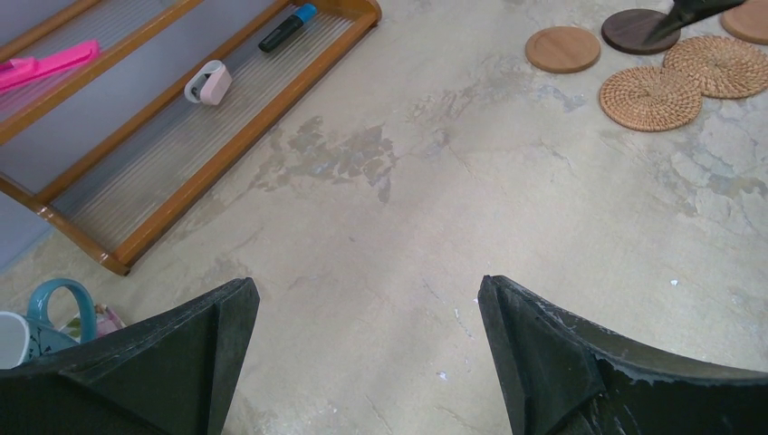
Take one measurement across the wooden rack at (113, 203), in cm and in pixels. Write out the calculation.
Real size ≈ 45.2 cm
Opposite edges: (57, 228), (363, 35)
Size in pixels = √((363 - 57)² + (228 - 35)²) = 362 px
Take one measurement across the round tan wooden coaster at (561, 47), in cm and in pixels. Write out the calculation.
Real size ≈ 9.0 cm
Opposite edges: (525, 49), (600, 49)
Size in pixels = 600 - 525 = 75 px
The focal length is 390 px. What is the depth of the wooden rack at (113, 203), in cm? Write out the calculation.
Distance from the camera = focal length · real size / size in pixels = 390 · 45.2 / 362 = 48.7 cm
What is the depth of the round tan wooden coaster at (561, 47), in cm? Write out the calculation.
Distance from the camera = focal length · real size / size in pixels = 390 · 9.0 / 75 = 46.8 cm
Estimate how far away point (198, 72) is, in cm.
52.1
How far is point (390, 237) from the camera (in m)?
0.389
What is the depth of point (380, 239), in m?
0.389
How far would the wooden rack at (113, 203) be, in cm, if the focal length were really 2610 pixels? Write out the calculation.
Distance from the camera = focal length · real size / size in pixels = 2610 · 45.2 / 362 = 325.9 cm
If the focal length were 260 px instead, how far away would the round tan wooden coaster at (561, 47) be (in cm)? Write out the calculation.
Distance from the camera = focal length · real size / size in pixels = 260 · 9.0 / 75 = 31.2 cm
